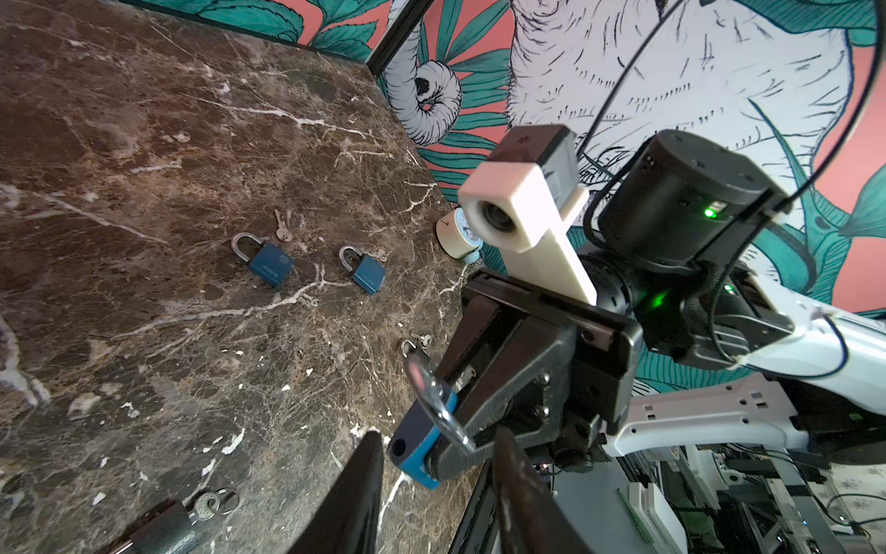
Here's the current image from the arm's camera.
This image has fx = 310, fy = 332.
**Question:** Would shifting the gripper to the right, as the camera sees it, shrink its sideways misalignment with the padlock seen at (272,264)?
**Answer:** No

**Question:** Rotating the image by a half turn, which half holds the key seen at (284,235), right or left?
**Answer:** Right

